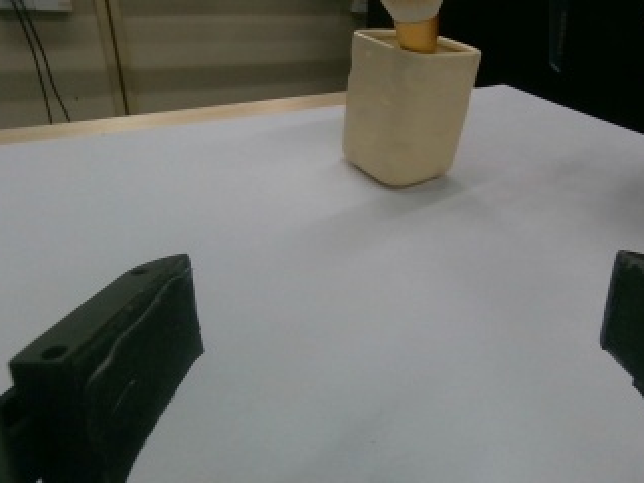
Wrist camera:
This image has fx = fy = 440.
Can you tell how far the holder seen at (409,107) is from the camera?
a. 84.8 centimeters
b. 51.7 centimeters
c. 31.6 centimeters
=> c
Can you tell how far point (355,125) is from the camera?
a. 36.2 centimeters
b. 76.8 centimeters
c. 17.1 centimeters
d. 8.1 centimeters
=> a
Can you tell how far point (477,95) is from the camera?
a. 18.6 centimeters
b. 62.0 centimeters
c. 33.9 centimeters
d. 10.1 centimeters
=> b
Can you tell how far point (562,435) is from the camera?
a. 18.4 centimeters
b. 7.4 centimeters
c. 4.7 centimeters
d. 11.7 centimeters
=> a
Can you tell how far point (606,383) is from the camera?
a. 207.6 centimeters
b. 96.7 centimeters
c. 21.0 centimeters
d. 45.0 centimeters
=> c
Can you tell how far point (232,131) is from the camera?
a. 9.5 centimeters
b. 43.5 centimeters
c. 20.3 centimeters
d. 4.4 centimeters
=> b
How do point (316,123) and point (413,95) compare, which is closer to the camera?
a. point (413,95)
b. point (316,123)
=> a
How much distance lies between the holder seen at (409,107) and point (413,95), point to point? (in cm)
=> 0.9 centimeters.
